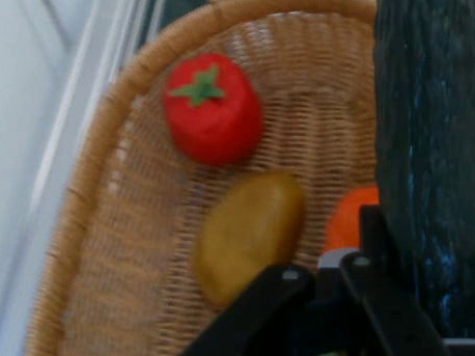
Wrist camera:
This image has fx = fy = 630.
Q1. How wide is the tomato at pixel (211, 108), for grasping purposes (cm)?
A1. The tomato at pixel (211, 108): about 6.2 centimeters.

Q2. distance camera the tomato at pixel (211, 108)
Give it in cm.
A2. Roughly 41.8 centimeters from the viewpoint.

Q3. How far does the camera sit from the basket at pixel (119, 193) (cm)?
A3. The basket at pixel (119, 193) sits about 43.9 centimeters away.

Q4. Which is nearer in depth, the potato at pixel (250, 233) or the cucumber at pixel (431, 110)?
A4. Should be the cucumber.

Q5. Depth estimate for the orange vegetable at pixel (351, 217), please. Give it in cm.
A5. Close to 35.1 centimeters.

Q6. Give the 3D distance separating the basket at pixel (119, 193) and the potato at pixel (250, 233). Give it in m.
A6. I get 0.118 meters.

